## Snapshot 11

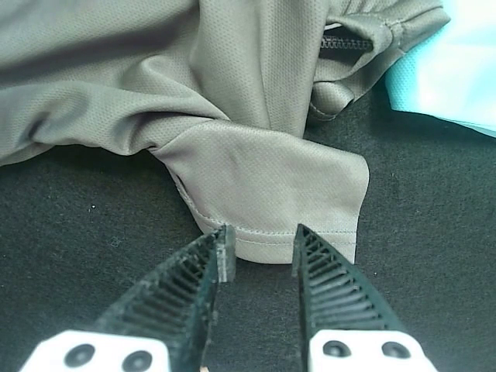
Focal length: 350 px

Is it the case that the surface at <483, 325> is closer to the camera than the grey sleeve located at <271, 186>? No.
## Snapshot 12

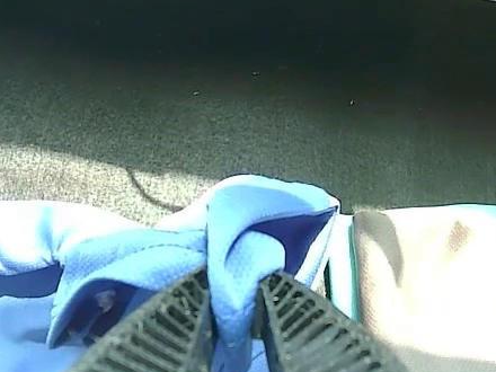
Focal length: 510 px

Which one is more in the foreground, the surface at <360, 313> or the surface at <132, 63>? surface at <360, 313>
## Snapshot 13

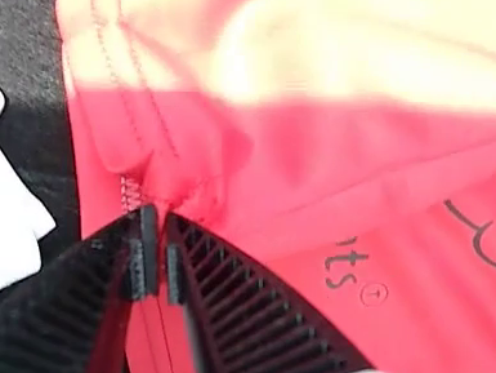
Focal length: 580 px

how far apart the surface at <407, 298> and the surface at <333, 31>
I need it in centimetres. 9.0
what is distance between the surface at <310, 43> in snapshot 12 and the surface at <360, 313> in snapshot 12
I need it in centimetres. 16.8
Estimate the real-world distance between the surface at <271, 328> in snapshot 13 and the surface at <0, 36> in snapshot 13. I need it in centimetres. 13.6
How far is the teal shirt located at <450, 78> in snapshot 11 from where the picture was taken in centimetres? 17.5
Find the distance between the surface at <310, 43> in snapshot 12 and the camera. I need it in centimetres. 31.3
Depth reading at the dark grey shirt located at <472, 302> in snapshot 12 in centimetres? 22.7
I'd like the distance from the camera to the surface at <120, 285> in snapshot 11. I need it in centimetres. 21.6
